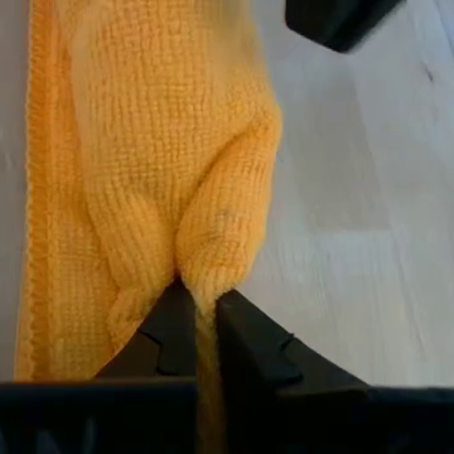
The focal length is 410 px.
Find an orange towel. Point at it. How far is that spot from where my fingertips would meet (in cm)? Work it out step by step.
Where the fingertips would meet: at (206, 302), depth: about 11.0 cm
Orange towel: at (155, 112), depth: about 10.0 cm
Ahead = object depth - fingertip depth = 10.0 - 11.0 = -1.0 cm
Right of the fingertips: about -1.3 cm
Down from the fingertips: about -4.8 cm
Total distance = sqrt(ahead^2 + right^2 + down^2) = sqrt((-1.0)^2 + (-1.3)^2 + (-4.8)^2) = 5.1 cm
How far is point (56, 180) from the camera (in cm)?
10.3
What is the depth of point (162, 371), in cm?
6.0
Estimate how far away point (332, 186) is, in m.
0.15
